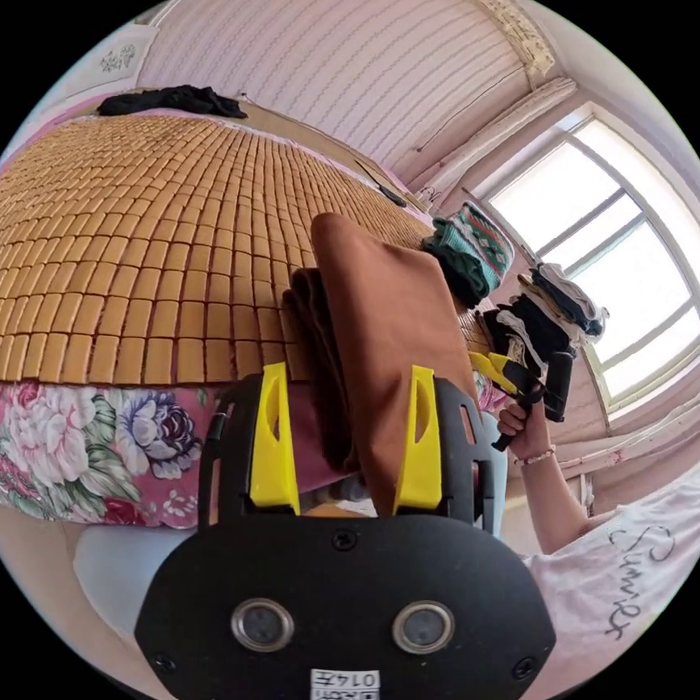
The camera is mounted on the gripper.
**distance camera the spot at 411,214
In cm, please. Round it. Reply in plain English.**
The spot at 411,214 has a depth from the camera of 106 centimeters.

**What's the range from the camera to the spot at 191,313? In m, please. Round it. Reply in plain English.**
From the viewpoint of this photo, the spot at 191,313 is 0.18 meters away.

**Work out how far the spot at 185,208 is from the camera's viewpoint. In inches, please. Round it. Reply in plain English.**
From the lens, the spot at 185,208 is about 9 inches away.

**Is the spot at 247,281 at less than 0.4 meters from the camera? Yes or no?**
yes

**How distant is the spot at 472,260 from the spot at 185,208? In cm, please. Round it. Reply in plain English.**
The vector from the spot at 185,208 to the spot at 472,260 has a length of 70 centimeters.

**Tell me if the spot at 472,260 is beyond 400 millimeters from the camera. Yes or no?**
yes

